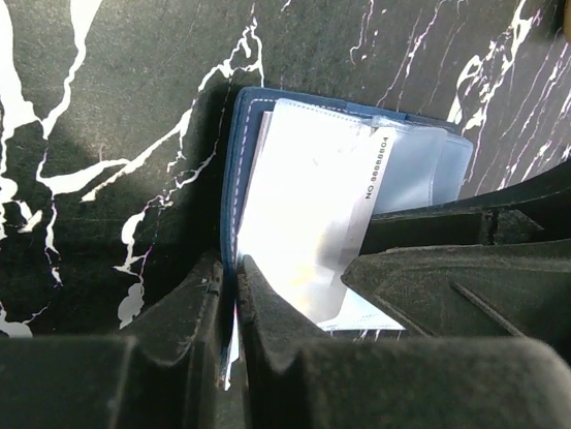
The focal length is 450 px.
distance from camera to the spot at pixel column 268, row 128: 132 millimeters
the spot at pixel column 73, row 187 vs the spot at pixel column 529, row 64 farther: the spot at pixel column 529, row 64
the spot at pixel column 477, row 39 distance from viewpoint: 222 millimeters
real distance the spot at pixel column 0, row 305 to the spot at pixel column 268, row 128: 86 millimeters
viewer distance to the spot at pixel column 0, row 305: 101 millimeters
range to the spot at pixel column 87, row 127: 99 millimeters
